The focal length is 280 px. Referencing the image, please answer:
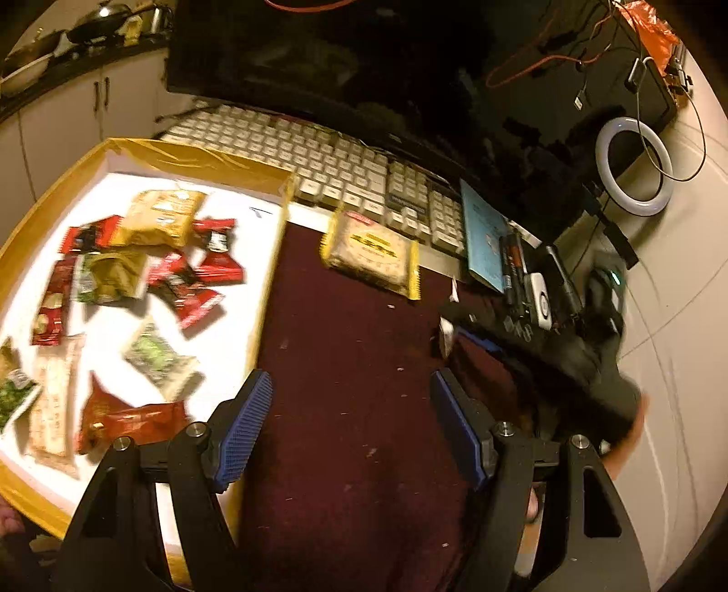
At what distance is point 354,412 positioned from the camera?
0.178m

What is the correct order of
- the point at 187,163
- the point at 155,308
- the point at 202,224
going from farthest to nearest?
the point at 187,163 > the point at 202,224 > the point at 155,308

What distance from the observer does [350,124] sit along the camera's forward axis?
32.9 centimetres

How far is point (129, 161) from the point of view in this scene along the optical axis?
20.0cm

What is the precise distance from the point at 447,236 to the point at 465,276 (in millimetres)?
55

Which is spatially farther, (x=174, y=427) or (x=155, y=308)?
(x=155, y=308)

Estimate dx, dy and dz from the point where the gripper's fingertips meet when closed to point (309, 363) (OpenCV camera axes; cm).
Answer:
(-2.9, 1.0, 5.7)

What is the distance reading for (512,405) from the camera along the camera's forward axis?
0.764 feet

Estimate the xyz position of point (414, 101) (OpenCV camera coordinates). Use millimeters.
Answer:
(80, -254, 292)

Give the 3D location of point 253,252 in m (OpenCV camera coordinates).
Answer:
(-0.081, -0.037, 0.218)

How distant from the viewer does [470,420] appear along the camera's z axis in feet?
0.250

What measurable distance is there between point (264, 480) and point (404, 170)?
1.246 ft

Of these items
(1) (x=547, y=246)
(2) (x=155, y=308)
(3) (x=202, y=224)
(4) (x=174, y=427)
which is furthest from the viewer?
(1) (x=547, y=246)

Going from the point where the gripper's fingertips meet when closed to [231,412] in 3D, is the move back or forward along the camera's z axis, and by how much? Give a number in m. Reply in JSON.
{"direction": "back", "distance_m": 0.050}

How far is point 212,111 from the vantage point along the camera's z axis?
27.6cm

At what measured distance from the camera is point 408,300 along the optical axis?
10.46 inches

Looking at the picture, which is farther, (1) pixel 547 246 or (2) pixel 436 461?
(1) pixel 547 246

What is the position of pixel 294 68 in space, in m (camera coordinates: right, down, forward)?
(-0.073, -0.289, 0.261)

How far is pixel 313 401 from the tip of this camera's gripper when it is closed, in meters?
0.058

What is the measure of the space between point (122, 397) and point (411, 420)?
0.194 meters

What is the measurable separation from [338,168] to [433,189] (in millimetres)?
146

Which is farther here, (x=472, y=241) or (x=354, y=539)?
(x=472, y=241)

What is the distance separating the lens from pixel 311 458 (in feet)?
0.485

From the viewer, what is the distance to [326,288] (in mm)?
236

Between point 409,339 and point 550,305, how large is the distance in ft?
0.876

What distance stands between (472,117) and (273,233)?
30.0cm

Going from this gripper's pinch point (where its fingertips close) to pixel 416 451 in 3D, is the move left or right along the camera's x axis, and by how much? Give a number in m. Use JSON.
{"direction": "right", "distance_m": 0.045}
